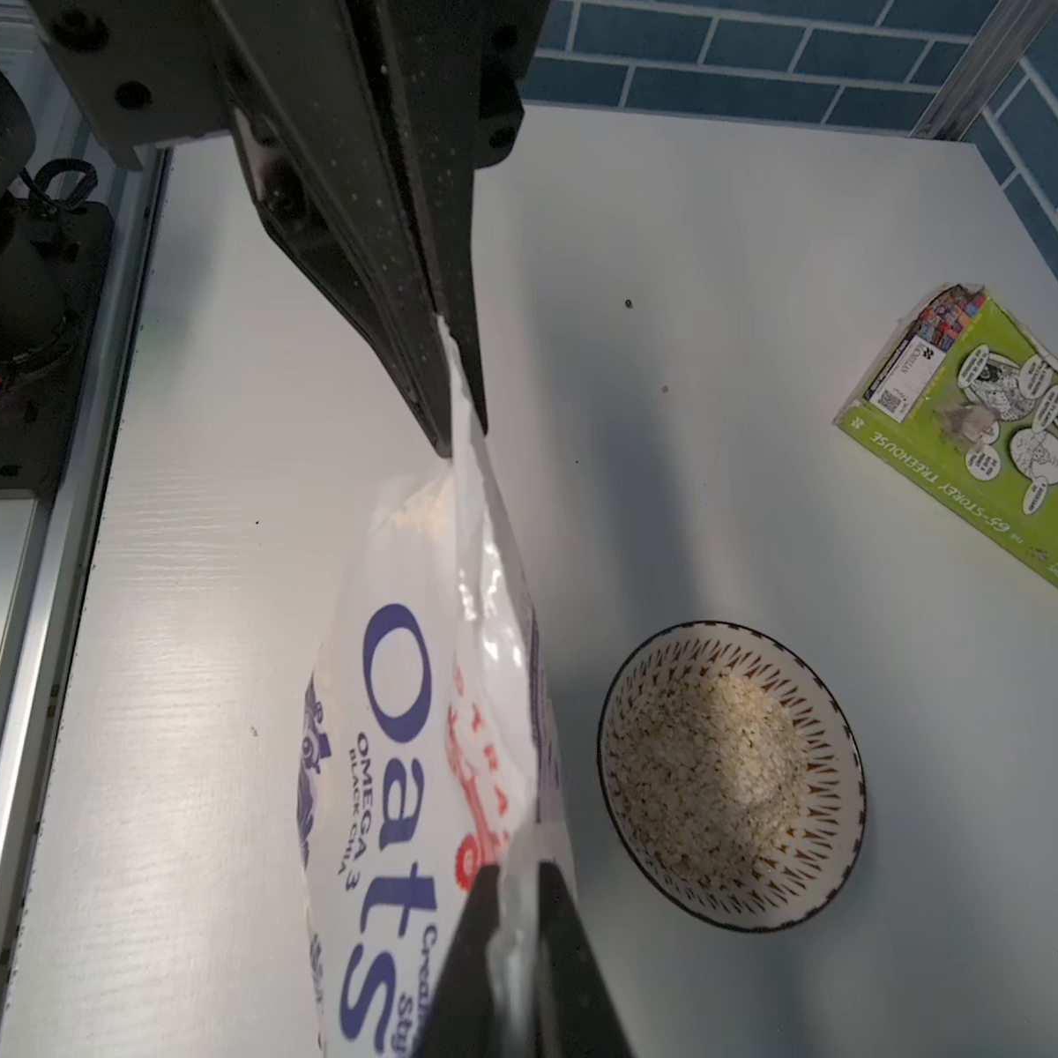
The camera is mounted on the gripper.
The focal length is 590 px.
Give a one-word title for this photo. Oats
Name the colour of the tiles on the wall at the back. Blue, with pale grout
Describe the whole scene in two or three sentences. Black gripper fingers hold the top of a plastic bag of oats over a white table. Beside the bag is a patterned bowl with oats in it, and a green book lies further to the right. A tiled wall runs along the far edge of the table.
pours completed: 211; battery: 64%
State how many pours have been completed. 211 pours
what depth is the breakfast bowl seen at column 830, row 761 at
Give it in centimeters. About 27.1 cm from the camera.
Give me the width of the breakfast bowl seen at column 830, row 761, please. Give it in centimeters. Close to 11.4 cm.
